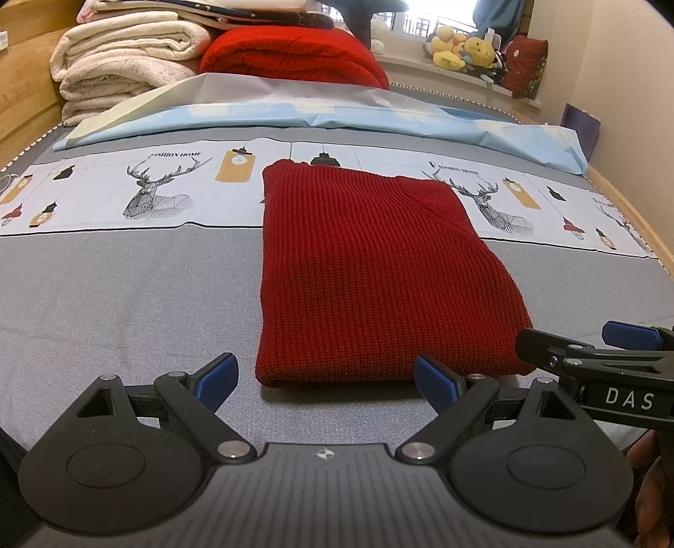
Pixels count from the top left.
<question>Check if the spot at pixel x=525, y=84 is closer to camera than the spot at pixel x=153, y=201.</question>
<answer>no</answer>
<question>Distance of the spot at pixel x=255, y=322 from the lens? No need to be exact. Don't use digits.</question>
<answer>three hundred one millimetres</answer>
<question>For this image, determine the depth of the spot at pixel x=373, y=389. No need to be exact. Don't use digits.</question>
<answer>two hundred sixty-two millimetres</answer>
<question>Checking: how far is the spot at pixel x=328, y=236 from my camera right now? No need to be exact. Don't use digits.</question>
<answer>two hundred seventy millimetres</answer>
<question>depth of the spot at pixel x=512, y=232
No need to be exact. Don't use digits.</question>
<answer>four hundred sixty-eight millimetres</answer>
